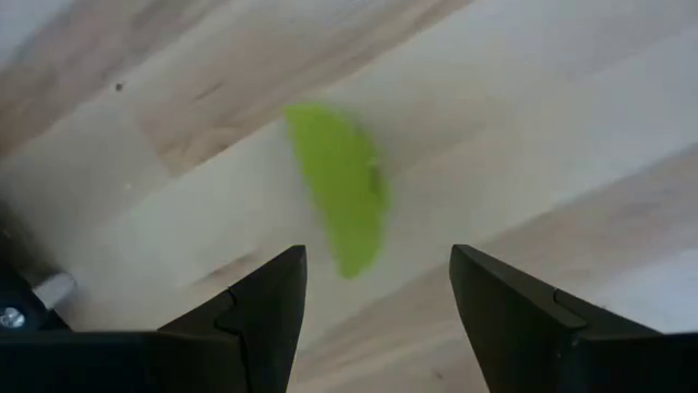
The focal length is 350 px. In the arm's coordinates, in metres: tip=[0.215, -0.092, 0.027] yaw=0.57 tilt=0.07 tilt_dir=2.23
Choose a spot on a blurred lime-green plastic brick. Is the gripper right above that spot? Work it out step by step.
Blurred lime-green plastic brick: at (340, 187)
Where the gripper would land: (375, 215)
Offset right in the picture: about -0.015 m
Offset up in the picture: about 0.013 m
Picture right, in the arm's axes = (cos(yaw), sin(yaw)) = (cos(0.57), sin(0.57)) = (0.842, 0.540)
Picture up, in the arm's axes = (-sin(yaw), cos(yaw)) = (-0.540, 0.842)
Move = offset right * picture right + offset up * picture up = -0.015 * (0.842, 0.540) + 0.013 * (-0.540, 0.842) = (-0.020, 0.003) m
Goal = tip + move = (0.215, -0.092) + (-0.020, 0.003) = (0.195, -0.089) m
Distance to move = sqrt((-0.020)^2 + 0.003^2) = 0.02022 m
Lined up (within 0.02 m)? 0.02022 >= 0.02, so no
